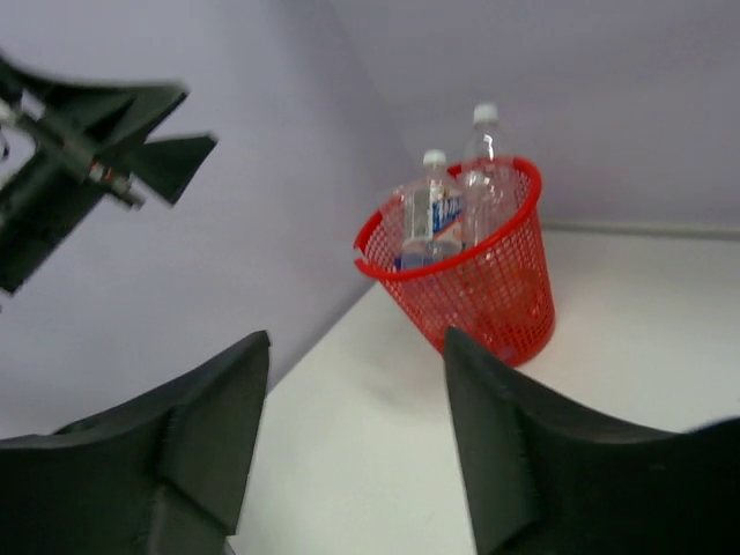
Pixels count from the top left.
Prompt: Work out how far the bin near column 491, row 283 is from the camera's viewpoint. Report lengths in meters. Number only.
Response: 0.510

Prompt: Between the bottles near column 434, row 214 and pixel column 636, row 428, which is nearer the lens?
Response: pixel column 636, row 428

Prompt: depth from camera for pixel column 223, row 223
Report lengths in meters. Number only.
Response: 0.777

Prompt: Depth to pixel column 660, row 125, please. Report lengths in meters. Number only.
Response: 0.593

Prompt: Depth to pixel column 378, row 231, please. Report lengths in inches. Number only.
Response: 25.7

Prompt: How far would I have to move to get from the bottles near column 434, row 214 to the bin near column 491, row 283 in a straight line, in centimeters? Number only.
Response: 11.4

